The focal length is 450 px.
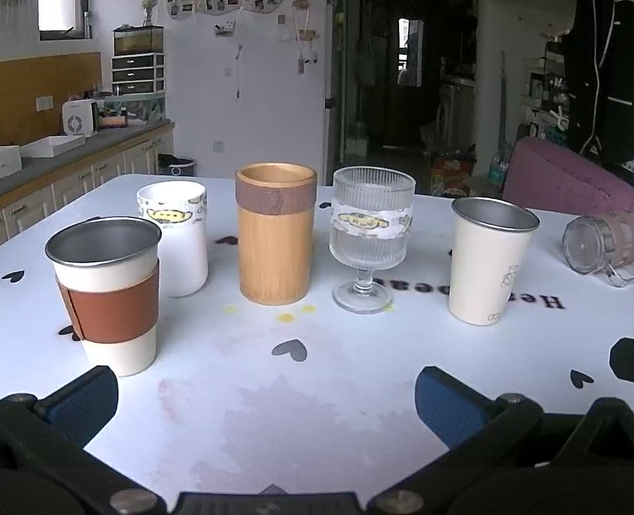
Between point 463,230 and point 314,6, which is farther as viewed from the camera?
point 314,6

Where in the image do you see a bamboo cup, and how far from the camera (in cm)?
(275, 232), 37.7 cm

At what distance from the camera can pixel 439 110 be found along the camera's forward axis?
4119mm

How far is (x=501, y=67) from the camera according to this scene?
243.2cm

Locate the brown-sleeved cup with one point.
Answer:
(108,291)

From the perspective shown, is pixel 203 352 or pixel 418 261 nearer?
pixel 203 352

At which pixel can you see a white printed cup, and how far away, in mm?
(176,235), 374 mm

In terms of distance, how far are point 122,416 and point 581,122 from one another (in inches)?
55.64

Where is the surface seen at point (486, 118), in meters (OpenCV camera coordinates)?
(1.112, -0.888, 2.674)

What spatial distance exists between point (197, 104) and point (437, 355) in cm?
288.3

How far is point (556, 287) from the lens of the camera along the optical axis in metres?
0.473

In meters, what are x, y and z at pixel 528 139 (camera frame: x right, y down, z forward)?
(0.763, -0.416, 1.448)

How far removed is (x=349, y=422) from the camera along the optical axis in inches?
11.06

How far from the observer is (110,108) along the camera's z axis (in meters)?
2.619

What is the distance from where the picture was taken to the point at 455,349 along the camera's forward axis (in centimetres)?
36.2

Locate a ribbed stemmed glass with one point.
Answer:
(369, 235)

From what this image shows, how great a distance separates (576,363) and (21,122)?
8.835 ft

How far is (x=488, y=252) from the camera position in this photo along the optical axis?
358mm

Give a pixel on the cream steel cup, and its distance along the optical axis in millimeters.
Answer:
(488, 265), 364 millimeters

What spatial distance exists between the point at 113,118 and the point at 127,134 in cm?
31.3

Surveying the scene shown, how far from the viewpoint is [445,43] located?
398.8 centimetres

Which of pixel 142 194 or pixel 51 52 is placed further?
pixel 51 52
